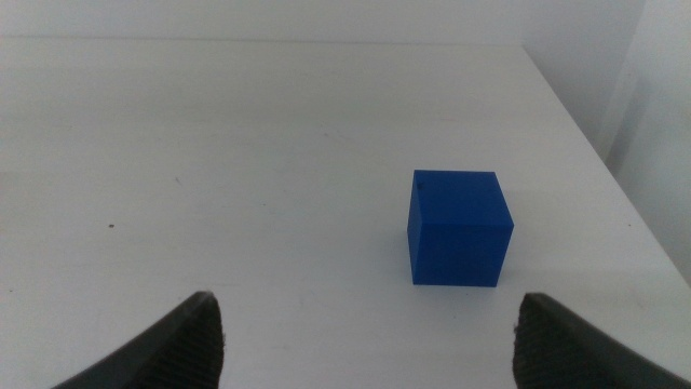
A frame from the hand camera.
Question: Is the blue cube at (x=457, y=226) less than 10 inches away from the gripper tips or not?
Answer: Yep

